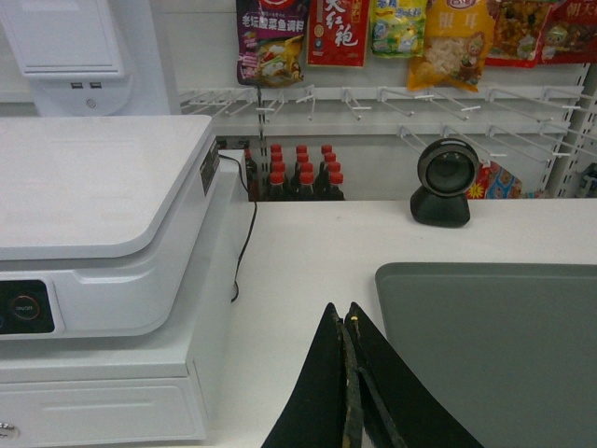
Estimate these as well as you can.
Prompt: How far away does the point at [308, 243] sit from the point where this was shot in m? Number only.
Response: 0.577

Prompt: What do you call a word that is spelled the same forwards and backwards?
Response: A palindrome

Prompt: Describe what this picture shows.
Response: A dark gripper points over a white counter with a grey-green mat and a white flat-topped machine, in front of a store-style rack with colourful packets and red-capped bottles.

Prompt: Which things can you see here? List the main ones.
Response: I can see a white machine with a flat top, a grey-green mat, a small black round-headed device on a stand, bottles with red caps, hanging snack-style packets, wire hooks and dark gripper fingers.

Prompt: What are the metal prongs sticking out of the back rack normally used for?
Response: Hanging packaged goods for display

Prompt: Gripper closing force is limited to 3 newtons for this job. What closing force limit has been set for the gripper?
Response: The gripper's closing force is limited to 3 newtons.

